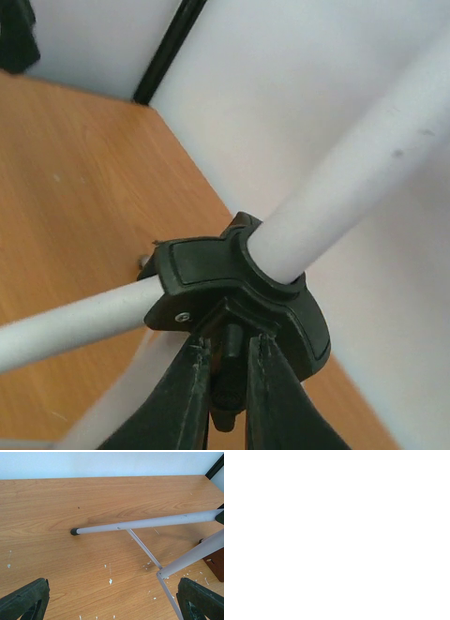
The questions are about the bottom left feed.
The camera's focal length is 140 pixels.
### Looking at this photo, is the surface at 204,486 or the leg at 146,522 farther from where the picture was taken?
The surface at 204,486

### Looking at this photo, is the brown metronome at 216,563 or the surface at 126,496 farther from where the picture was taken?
The surface at 126,496

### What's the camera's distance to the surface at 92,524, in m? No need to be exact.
Approx. 0.39m

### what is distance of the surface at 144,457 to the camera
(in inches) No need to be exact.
Approx. 21in

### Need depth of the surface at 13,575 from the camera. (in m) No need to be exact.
Approx. 0.28m

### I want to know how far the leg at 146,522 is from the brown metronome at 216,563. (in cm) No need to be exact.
Approx. 31cm

